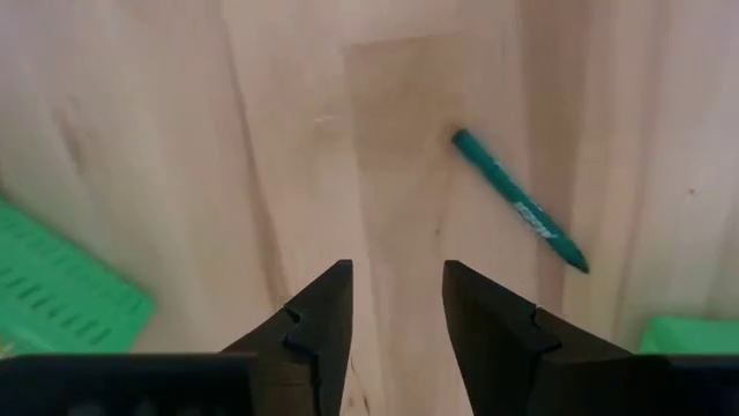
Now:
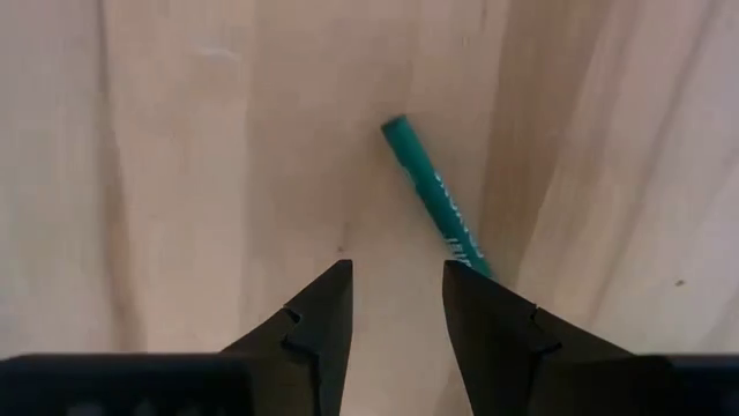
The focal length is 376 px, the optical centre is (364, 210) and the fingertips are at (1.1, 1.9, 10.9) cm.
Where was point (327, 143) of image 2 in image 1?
[414, 159]
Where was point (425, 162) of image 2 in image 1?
[488, 156]
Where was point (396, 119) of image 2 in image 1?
[460, 133]
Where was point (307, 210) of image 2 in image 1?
[408, 210]
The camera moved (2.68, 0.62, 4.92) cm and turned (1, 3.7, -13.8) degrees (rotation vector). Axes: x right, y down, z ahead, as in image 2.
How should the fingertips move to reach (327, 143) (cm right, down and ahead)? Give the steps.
Match in image 1: (414, 159)
Lens distortion: small
Without the rotation = (414, 159) rotated by (-1, -3.7, 13.8) degrees = (399, 176)
Disparity in x = 399 − 327 = 72 px
Pixels from centre = 399 − 364 = 35 px
Depth = (focal length × move right − pixels from centre × move ahead) ÷ disparity = (376 × 2.68 − 35 × 4.92) ÷ 72 = (1007.68 − 172.2) ÷ 72 = 835.48 ÷ 72 = 11.6 cm
Right of the camera = (x − centre x) × depth ÷ focal length = (327 − 364) × 11.6 ÷ 376 = -1.1 cm
Down from the camera = (y − centre y) × depth ÷ focal length = (143 − 210) × 11.6 ÷ 376 = -2.1 cm
From the fingertips = (right, down, depth) − fingertips = (-1.1, -2.1, 11.6) − (1.1, 1.9, 10.9) = (-2.2, -4.0, 0.7) cm
Between the fingers? no
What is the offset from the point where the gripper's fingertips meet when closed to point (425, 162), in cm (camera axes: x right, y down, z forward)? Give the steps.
Match in image 1: (488, 156)
Lens distortion: small
Without the rotation = (488, 156) rotated by (-1, -3.7, 13.8) degrees = (470, 191)
Disparity in x = 470 − 425 = 45 px
Pixels from centre = 470 − 364 = 106 px
Depth = (focal length × move right − pixels from centre × move ahead) ÷ disparity = (376 × 2.68 − 106 × 4.92) ÷ 45 = (1007.68 − 521.52) ÷ 45 = 486.16 ÷ 45 = 10.8 cm
Right of the camera = (x − centre x) × depth ÷ focal length = (425 − 364) × 10.8 ÷ 376 = 1.8 cm
Down from the camera = (y − centre y) × depth ÷ focal length = (162 − 210) × 10.8 ÷ 376 = -1.4 cm
From the fingertips = (right, down, depth) − fingertips = (1.8, -1.4, 10.8) − (1.1, 1.9, 10.9) = (0.7, -3.3, -0.1) cm
Between the fingers? no
